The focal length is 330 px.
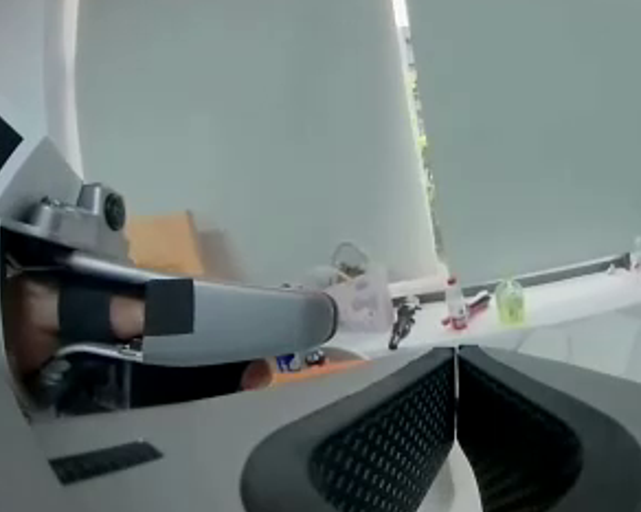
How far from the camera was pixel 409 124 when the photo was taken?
1083mm

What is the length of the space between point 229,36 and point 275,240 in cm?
81.9

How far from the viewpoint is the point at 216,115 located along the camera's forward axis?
51.72 inches

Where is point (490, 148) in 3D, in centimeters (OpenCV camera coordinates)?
(57.5, -36.8, 100.5)

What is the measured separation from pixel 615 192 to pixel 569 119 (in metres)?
0.356

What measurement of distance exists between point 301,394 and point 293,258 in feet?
4.348

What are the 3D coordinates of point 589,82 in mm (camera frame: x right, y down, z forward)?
(910, -599, 786)

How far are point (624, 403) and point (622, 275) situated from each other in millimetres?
1479

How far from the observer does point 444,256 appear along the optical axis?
47.28 inches

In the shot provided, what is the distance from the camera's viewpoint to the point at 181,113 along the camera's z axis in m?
1.360

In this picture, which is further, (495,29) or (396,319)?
(396,319)

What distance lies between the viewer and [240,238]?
1.459 meters

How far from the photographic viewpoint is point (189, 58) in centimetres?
127.4

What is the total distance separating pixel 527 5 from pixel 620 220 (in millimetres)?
928

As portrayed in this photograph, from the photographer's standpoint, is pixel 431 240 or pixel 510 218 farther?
pixel 431 240

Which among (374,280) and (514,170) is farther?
(374,280)

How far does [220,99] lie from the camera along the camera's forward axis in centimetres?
128.8

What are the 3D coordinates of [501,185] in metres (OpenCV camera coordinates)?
(0.629, -0.237, 1.038)

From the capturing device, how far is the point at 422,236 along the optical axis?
4.005 feet

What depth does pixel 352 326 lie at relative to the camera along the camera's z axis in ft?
4.364

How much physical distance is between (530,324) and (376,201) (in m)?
0.722
